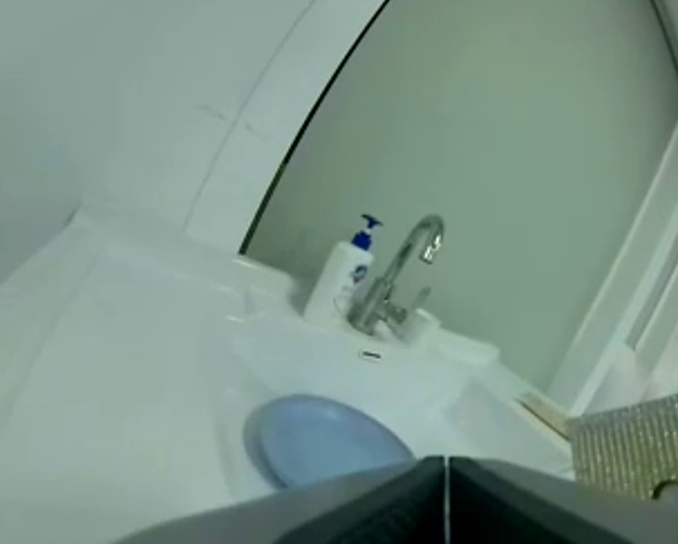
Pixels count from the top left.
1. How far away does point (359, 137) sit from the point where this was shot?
74.0 centimeters
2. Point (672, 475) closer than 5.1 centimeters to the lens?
Nope
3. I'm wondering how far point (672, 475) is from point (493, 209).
91.9 centimeters
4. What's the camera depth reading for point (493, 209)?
93.1 centimeters
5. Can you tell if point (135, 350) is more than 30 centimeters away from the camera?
Yep
